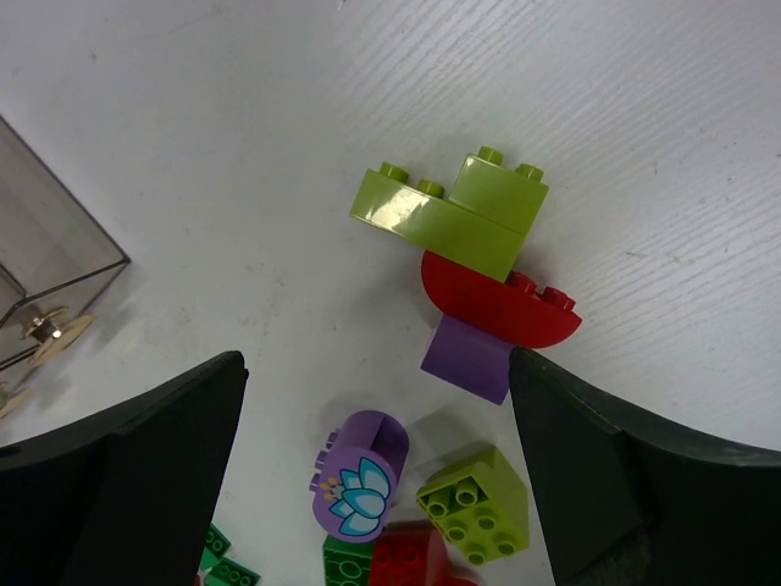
**Question:** Is the purple brick seen at <470, 359> outside the sphere of radius 25 mm centered on the gripper fingertips?
a) No b) Yes
**Answer:** b) Yes

**Question:** Determine whether the gripper lies to the right or left of the green brick seen at <476, 499> in image coordinates.
a) left b) right
**Answer:** a) left

**Question:** I need the image direction: is the green brick seen at <476, 499> up or down from the purple brick seen at <470, 359> in this shot?
a) up b) down
**Answer:** b) down

